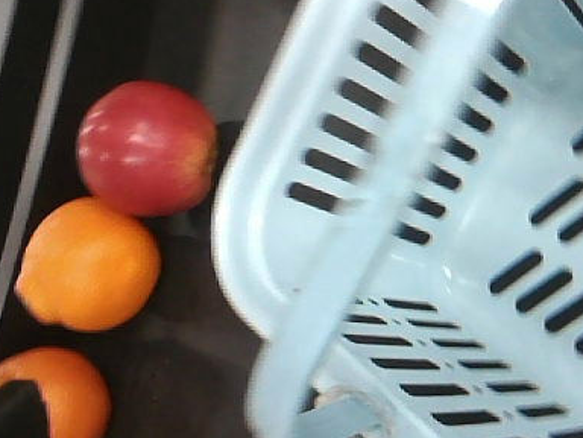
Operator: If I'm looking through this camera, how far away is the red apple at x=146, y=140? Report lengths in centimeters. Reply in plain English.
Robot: The z-distance from the camera to the red apple at x=146, y=140 is 48.0 cm.
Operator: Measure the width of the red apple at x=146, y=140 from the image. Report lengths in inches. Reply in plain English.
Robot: From the image, the width of the red apple at x=146, y=140 is estimated at 3.5 in.
